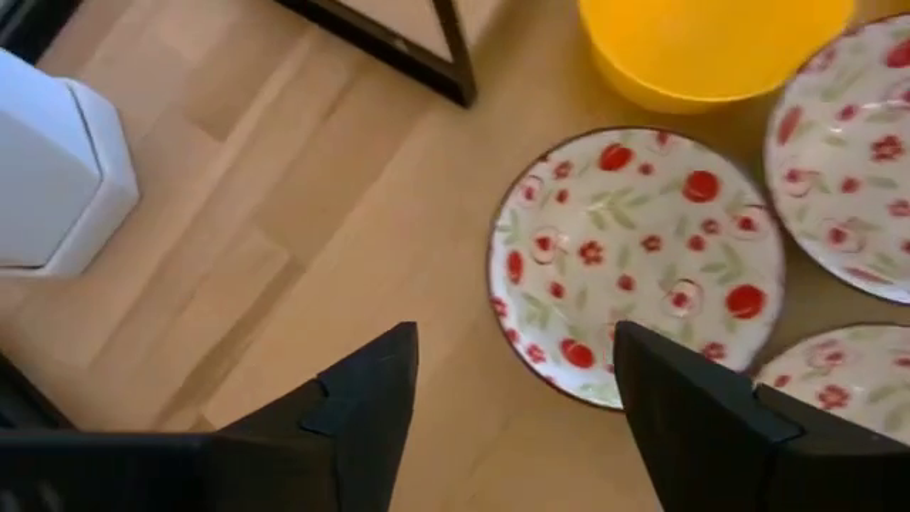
Query: sideways offset the yellow bowl located at (693, 56) vs gripper
(Unit: inches) Answer in a sentence.
Result: The TCP must translate sideways to align with the yellow bowl located at (693, 56), by 4.8 inches right.
Query: How far must I translate sideways so my jaws align with the patterned bowl located at (636, 235), in inches? Answer in a sentence.
Result: Measured sideways from the fingers, the position of the patterned bowl located at (636, 235) is 3.5 inches right.
Query: How far is the yellow bowl located at (693, 56) displaced vertically from the end effector's aim, in the end effector frame, in inches? Answer in a sentence.
Result: From the hand camera's perspective, the yellow bowl located at (693, 56) is offset from the gripper centerline by 3.0 inches up.
Query: How far does the patterned bowl located at (636, 235) lie from the point of view of this shot, in inches? Answer in a sentence.
Result: The distance between the lens and the patterned bowl located at (636, 235) is 10.1 inches.
Query: Along the approach direction, how far must the gripper still advance to reach the yellow bowl located at (693, 56), in inches? Answer in a sentence.
Result: The forward offset of the yellow bowl located at (693, 56) from the gripper's fingertips along the gripper's pointing direction is 7.3 inches.
